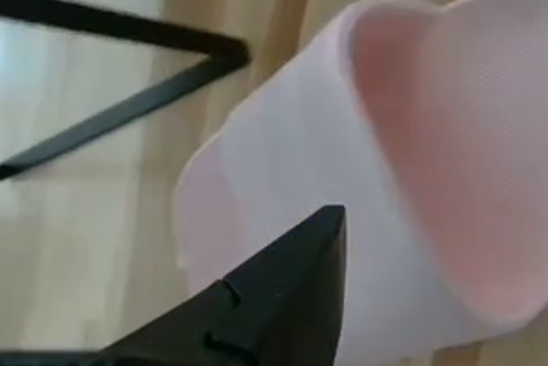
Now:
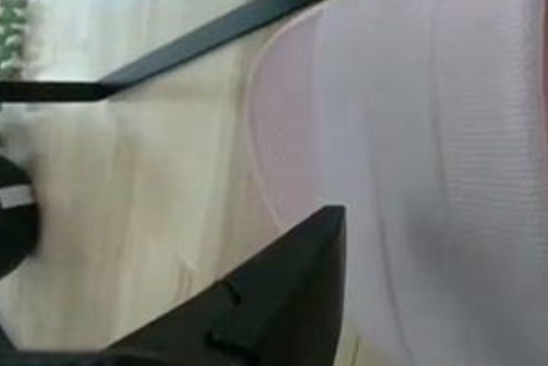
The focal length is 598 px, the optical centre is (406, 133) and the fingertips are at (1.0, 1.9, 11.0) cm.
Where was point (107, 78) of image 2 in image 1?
[12, 159]
